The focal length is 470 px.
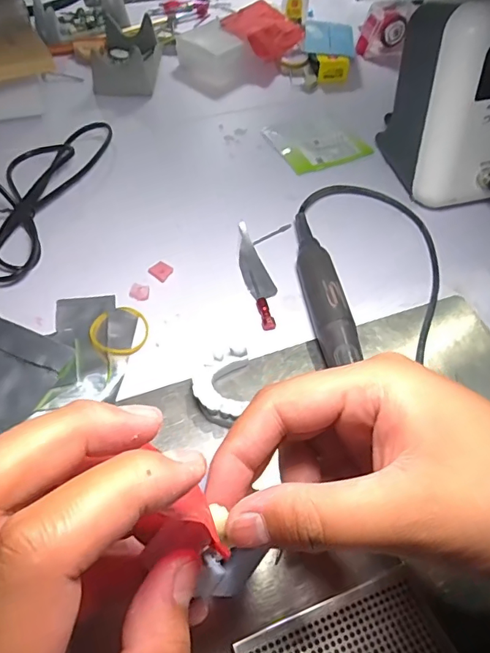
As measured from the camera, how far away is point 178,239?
0.40 meters

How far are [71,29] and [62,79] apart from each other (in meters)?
0.09

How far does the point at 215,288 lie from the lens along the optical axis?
1.208ft

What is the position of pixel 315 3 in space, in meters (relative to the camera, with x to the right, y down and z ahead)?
(0.107, -0.489, 0.714)

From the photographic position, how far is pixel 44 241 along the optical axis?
381 millimetres

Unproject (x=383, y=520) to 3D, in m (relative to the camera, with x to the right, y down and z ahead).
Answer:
(0.045, 0.063, 0.154)

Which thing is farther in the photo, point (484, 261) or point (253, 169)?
point (253, 169)

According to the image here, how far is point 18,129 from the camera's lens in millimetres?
481

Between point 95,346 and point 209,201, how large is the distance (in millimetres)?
173

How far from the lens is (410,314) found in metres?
0.36

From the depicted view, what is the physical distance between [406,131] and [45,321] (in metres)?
0.34

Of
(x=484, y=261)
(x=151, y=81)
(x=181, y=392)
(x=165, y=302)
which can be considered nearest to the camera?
(x=181, y=392)

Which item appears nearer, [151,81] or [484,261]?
[484,261]

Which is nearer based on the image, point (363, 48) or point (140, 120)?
point (140, 120)

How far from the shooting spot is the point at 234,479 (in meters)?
0.18

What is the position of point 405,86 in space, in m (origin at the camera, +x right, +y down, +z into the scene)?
(0.135, -0.202, 0.396)

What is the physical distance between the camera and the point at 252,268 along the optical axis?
38.0 centimetres

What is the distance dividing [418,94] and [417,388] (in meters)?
0.30

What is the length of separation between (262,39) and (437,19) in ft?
0.82

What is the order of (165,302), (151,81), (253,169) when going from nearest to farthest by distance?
(165,302), (253,169), (151,81)

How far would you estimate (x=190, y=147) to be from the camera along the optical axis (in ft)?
1.53

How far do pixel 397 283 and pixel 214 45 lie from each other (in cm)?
34.8

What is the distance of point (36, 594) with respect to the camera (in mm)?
101
